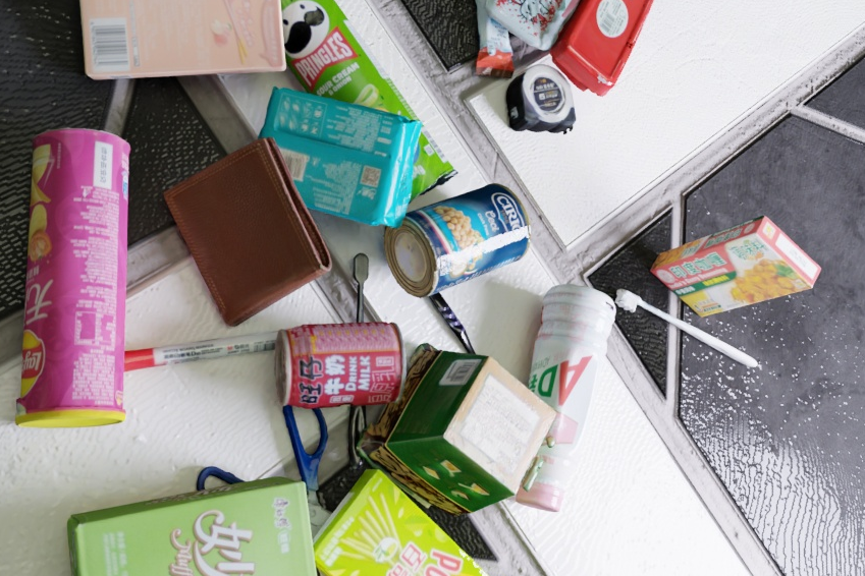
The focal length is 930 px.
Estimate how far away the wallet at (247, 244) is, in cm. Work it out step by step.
Edge pixels: (214, 163), (282, 299)
Physical span across the view ~ 12.1 cm
Span in the image = sqrt((282 - 214)**2 + (299 - 163)**2) = 152 px
Depth = focal length * physical span / span in the image = 930 * 12.1 / 152 = 74.0 cm
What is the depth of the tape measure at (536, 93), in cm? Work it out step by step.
Edge pixels: (505, 98), (573, 98)
Physical span across the view ~ 6.8 cm
Span in the image = 573 - 505 = 68 px
Depth = focal length * physical span / span in the image = 930 * 6.8 / 68 = 93.0 cm
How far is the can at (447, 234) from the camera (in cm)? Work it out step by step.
Edge pixels: (389, 267), (525, 211)
Physical span across the view ~ 12.8 cm
Span in the image = sqrt((525 - 389)**2 + (267 - 211)**2) = 147 px
Depth = focal length * physical span / span in the image = 930 * 12.8 / 147 = 81.0 cm
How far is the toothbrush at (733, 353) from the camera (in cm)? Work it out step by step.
Edge pixels: (615, 295), (758, 366)
Physical span across the view ~ 16.3 cm
Span in the image = sqrt((758 - 615)**2 + (366 - 295)**2) = 160 px
Depth = focal length * physical span / span in the image = 930 * 16.3 / 160 = 94.7 cm
